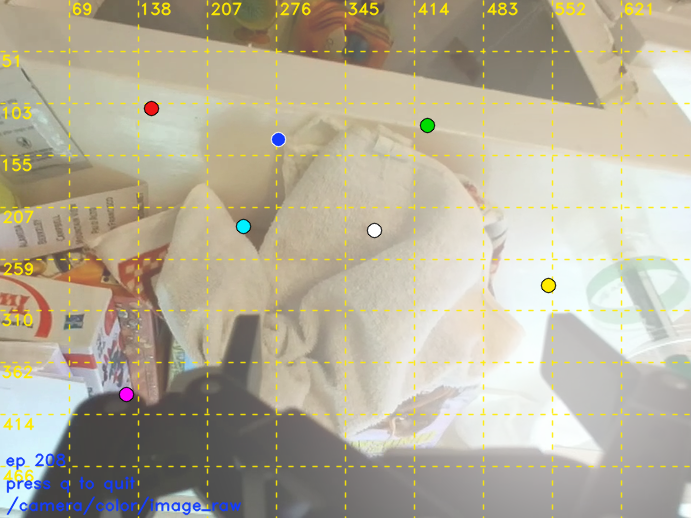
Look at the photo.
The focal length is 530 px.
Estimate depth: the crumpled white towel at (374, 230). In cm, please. 32.8 cm.
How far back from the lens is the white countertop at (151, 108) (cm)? 31.6 cm.
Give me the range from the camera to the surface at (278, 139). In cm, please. 33.4 cm.
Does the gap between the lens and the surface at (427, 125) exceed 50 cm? No.
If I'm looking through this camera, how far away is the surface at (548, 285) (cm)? 46.1 cm.
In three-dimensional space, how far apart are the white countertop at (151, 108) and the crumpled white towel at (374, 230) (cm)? 15.6 cm.
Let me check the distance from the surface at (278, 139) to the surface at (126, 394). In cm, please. 25.1 cm.
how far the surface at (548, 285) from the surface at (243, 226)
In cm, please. 26.1 cm.
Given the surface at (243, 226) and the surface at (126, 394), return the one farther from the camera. The surface at (243, 226).
